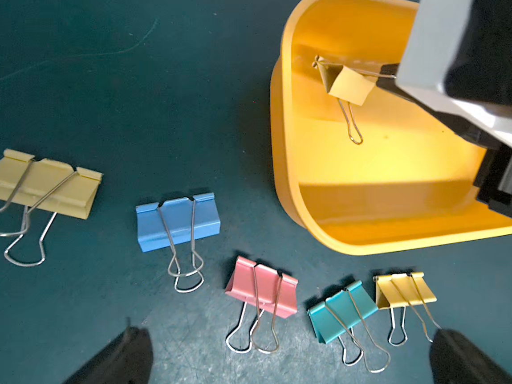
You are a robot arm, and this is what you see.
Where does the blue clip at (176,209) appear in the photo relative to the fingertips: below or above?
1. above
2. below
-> 1. above
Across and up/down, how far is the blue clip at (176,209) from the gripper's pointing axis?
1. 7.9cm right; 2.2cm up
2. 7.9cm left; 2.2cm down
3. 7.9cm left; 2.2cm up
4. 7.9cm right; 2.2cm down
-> 2. 7.9cm left; 2.2cm down
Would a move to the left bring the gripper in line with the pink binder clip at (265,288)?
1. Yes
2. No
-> 1. Yes
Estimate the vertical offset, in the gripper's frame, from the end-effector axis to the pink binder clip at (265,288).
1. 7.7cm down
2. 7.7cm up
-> 1. 7.7cm down
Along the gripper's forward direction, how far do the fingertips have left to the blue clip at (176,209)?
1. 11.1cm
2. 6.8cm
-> 1. 11.1cm
